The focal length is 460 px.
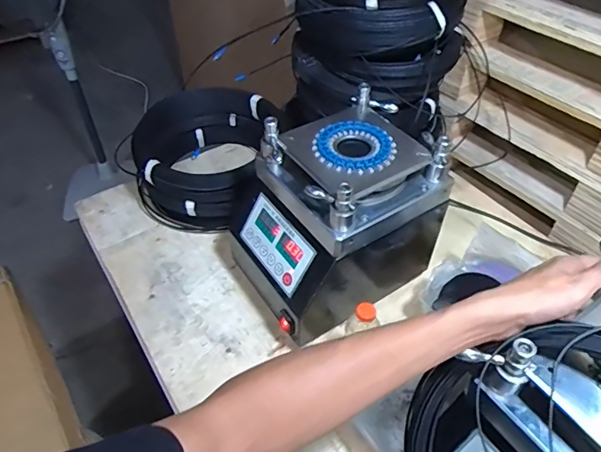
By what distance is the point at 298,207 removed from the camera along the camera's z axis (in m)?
0.652

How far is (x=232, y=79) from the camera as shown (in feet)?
4.832

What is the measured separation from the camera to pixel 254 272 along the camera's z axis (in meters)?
0.836

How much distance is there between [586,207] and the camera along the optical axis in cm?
94.5

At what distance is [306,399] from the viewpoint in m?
0.372

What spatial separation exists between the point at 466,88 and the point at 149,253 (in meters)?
0.814

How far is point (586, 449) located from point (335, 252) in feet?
1.095

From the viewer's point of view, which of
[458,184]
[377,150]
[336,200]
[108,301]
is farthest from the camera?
[108,301]

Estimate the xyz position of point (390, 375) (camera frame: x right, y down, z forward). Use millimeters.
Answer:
(77, 129, 396)

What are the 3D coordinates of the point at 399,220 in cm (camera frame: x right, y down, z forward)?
(14.2, -0.8, 65.7)

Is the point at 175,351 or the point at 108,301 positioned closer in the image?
the point at 175,351

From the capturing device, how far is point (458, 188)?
41.11 inches

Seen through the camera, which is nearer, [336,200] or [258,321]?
[336,200]

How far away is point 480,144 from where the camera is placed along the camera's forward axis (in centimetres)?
114.1

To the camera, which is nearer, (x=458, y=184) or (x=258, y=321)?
(x=258, y=321)

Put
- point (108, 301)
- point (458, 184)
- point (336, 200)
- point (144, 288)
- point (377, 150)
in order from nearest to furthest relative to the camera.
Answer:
point (336, 200) < point (377, 150) < point (144, 288) < point (458, 184) < point (108, 301)

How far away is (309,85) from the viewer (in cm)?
97.8

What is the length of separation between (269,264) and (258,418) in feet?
1.177

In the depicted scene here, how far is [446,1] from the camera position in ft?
2.780

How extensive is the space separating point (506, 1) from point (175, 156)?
2.556 feet

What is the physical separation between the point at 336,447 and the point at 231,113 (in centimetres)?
74.3

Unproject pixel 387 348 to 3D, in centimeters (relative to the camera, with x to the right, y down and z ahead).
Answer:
(7.5, 10.6, 39.6)

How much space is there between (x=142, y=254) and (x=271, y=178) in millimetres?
332
